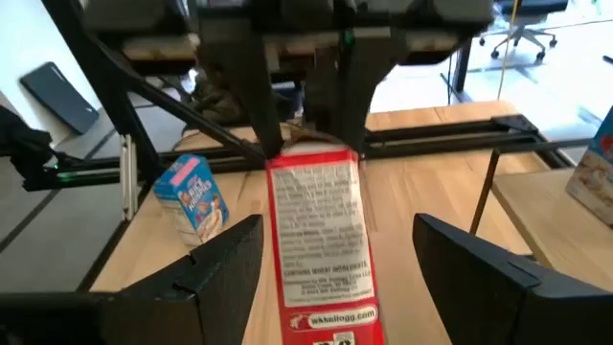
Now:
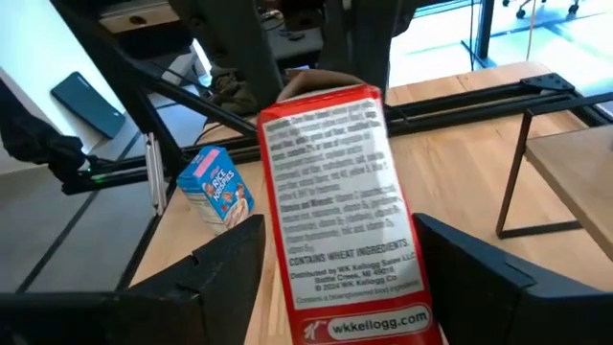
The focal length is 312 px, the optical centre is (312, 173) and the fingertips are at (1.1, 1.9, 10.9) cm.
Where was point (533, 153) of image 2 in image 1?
[499, 190]
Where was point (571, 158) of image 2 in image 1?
[532, 198]
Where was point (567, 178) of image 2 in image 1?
[527, 216]
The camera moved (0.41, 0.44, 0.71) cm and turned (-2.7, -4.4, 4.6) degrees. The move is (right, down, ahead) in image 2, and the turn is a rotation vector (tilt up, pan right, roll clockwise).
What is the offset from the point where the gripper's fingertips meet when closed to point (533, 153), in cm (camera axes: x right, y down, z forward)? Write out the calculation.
Match in image 1: (499, 190)
Lens distortion: small
Corrected for the turn = (499, 190) rotated by (2.7, 4.4, -4.6) degrees = (533, 159)
Disparity in y = 159 - 153 = 6 px, too small to triangulate
Depth ≈ 27.6 cm
Right of the camera ≈ 19.8 cm
Down from the camera ≈ -1.8 cm
From the fingertips = (right, down, depth) - fingertips = (19.8, -1.8, 27.6) - (1.1, 1.9, 10.9) = (18.7, -3.7, 16.7) cm
Between the fingers? no
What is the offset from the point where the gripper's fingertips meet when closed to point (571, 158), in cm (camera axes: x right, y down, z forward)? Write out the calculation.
Match in image 1: (532, 198)
Lens distortion: small
Corrected for the turn = (532, 198) rotated by (2.7, 4.4, -4.6) degrees = (570, 165)
Disparity in y = 165 - 158 = 7 px, too small to triangulate
Depth ≈ 26.1 cm
Right of the camera ≈ 21.9 cm
Down from the camera ≈ -1.3 cm
From the fingertips = (right, down, depth) - fingertips = (21.9, -1.3, 26.1) - (1.1, 1.9, 10.9) = (20.8, -3.2, 15.2) cm
Between the fingers? no
